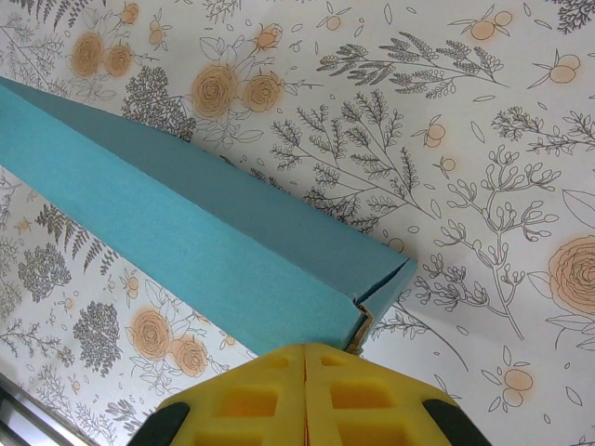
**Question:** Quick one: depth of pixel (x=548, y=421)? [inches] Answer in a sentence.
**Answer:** It's about 7.2 inches away.

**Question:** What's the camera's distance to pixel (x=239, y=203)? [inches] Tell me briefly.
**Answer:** About 5.6 inches from the camera.

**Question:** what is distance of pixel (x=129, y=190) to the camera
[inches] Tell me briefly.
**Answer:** Looks like 4.8 inches.

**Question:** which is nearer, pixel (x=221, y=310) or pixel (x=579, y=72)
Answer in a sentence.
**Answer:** Pretty sure it's pixel (x=221, y=310).

